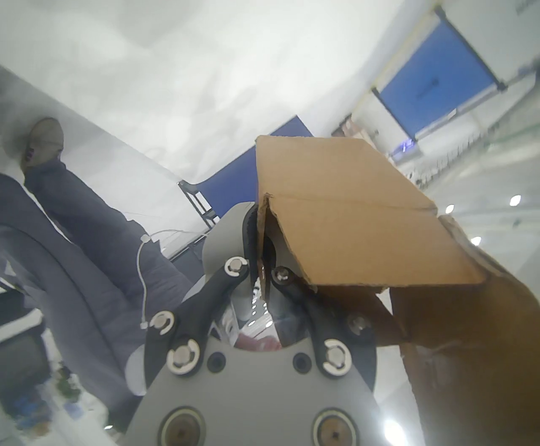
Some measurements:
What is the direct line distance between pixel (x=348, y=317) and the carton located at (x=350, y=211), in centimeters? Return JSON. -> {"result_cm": 4.6}
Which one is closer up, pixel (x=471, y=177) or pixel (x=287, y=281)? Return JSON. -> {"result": "pixel (x=287, y=281)"}
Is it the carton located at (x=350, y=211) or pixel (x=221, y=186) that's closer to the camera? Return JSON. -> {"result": "carton located at (x=350, y=211)"}
